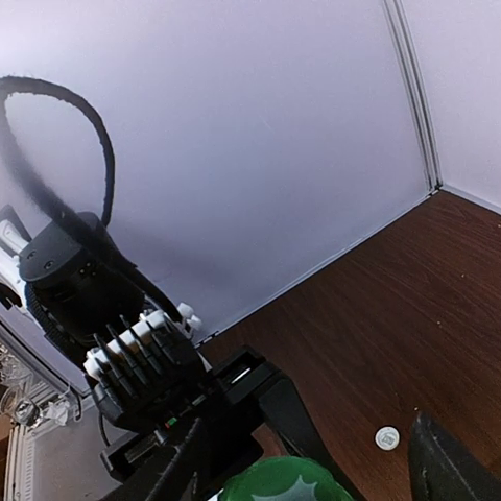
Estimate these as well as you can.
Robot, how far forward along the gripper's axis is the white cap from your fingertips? ~217 millimeters.
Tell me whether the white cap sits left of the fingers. No.
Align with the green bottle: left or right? Left.
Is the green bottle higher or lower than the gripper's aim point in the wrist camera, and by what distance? Down: 32 millimeters.
